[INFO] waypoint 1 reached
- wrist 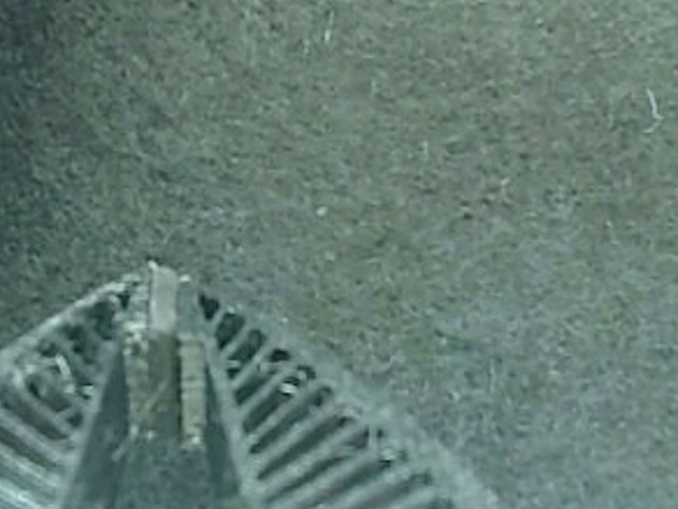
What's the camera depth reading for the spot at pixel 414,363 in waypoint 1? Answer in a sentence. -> The spot at pixel 414,363 in waypoint 1 sits about 136 mm away.
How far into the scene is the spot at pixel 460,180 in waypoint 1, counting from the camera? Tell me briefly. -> Close to 136 mm.
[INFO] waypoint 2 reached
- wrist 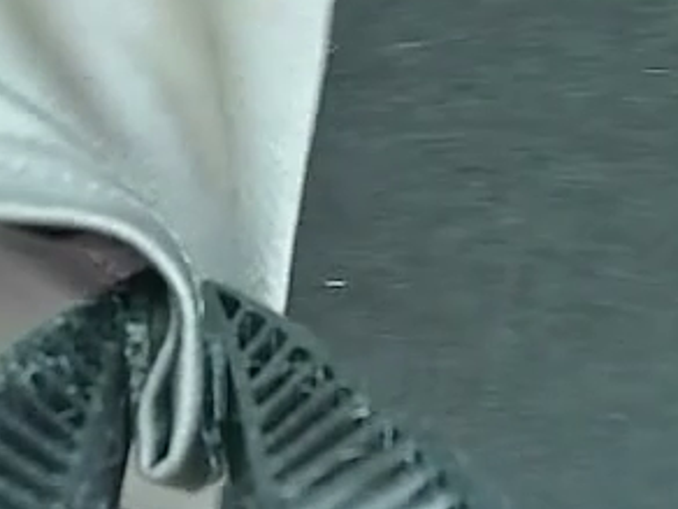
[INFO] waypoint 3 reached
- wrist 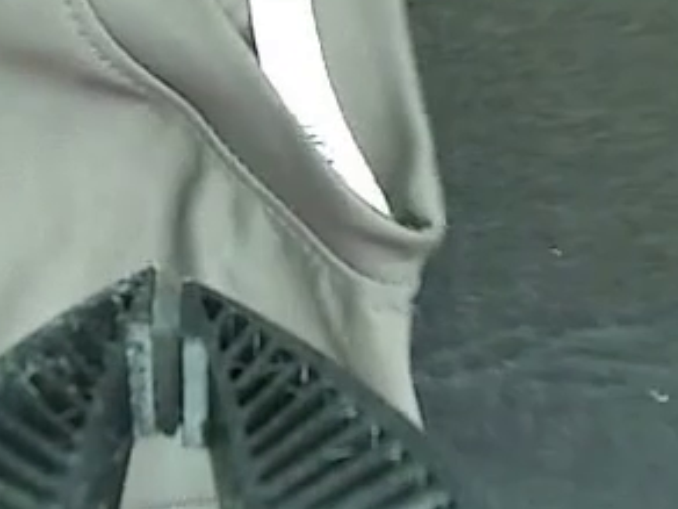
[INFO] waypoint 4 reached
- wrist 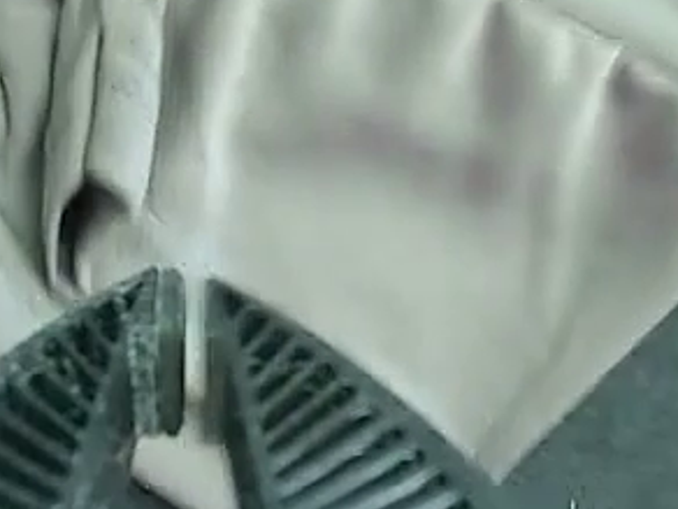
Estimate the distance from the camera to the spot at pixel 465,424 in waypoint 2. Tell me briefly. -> Looks like 239 mm.
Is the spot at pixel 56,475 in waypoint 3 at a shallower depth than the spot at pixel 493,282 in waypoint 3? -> Yep.
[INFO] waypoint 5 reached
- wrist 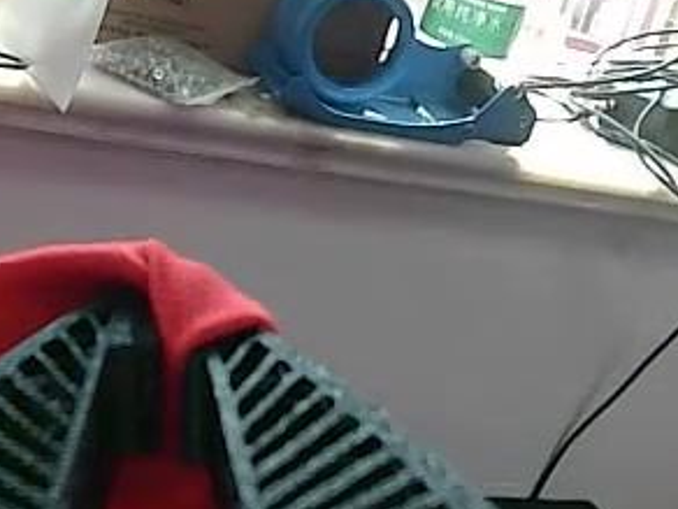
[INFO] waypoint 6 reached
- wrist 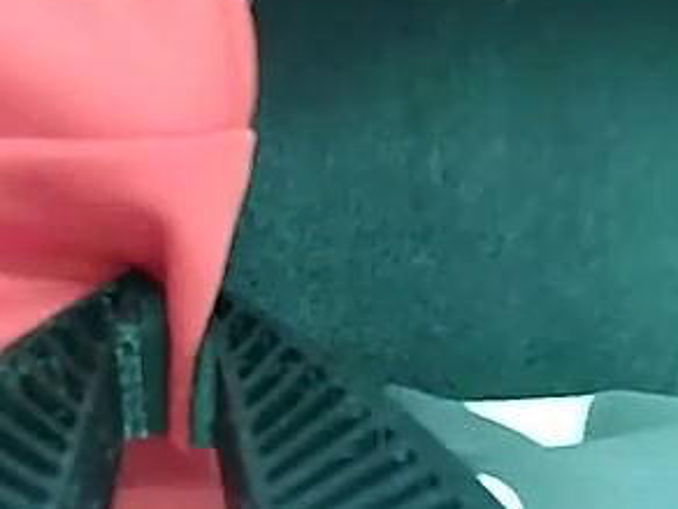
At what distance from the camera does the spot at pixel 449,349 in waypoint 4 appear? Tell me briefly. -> Estimated at 197 mm.
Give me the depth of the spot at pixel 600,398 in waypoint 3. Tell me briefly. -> 237 mm, roughly.
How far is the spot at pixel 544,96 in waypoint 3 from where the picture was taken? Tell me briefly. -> Close to 218 mm.
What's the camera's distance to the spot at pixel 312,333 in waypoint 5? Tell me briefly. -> 679 mm, roughly.
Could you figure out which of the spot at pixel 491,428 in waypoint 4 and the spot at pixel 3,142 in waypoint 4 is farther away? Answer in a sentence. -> The spot at pixel 491,428 in waypoint 4 is more distant.
